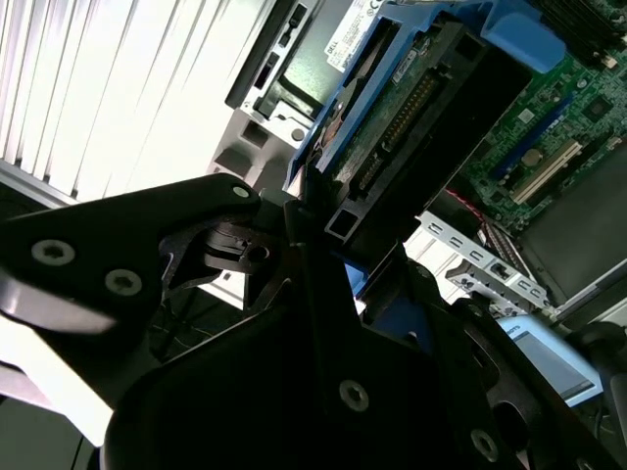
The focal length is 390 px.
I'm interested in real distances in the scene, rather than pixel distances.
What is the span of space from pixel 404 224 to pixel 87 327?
89 millimetres

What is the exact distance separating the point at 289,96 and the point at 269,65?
2.5 centimetres

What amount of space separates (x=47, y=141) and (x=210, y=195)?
513 mm

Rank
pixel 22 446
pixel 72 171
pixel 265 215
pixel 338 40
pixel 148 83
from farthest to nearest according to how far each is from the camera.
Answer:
pixel 22 446
pixel 72 171
pixel 148 83
pixel 338 40
pixel 265 215

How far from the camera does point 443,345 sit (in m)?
0.089

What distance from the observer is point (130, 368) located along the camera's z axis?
68 mm

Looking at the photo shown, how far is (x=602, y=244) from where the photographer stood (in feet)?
1.198

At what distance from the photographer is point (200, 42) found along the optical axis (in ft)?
1.365

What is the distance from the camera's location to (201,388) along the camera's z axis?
63 millimetres

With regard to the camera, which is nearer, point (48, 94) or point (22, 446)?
point (48, 94)

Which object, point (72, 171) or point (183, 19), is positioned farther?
point (72, 171)

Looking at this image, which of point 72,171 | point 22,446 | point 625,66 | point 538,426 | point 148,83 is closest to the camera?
point 538,426

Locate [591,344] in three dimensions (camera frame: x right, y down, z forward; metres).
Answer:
(0.403, 0.161, 0.552)

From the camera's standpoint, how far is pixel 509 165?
0.430 metres

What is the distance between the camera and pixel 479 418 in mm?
75

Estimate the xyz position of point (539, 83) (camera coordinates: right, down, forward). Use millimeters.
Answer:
(230, -151, 387)

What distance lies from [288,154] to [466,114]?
0.374m

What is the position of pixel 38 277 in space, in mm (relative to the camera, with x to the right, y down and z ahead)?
(-45, 7, 63)

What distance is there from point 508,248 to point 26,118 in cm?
59.8

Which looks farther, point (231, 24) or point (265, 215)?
point (231, 24)

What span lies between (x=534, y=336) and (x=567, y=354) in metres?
0.060

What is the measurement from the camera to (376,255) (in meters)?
0.126

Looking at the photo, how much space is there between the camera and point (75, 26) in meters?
0.420
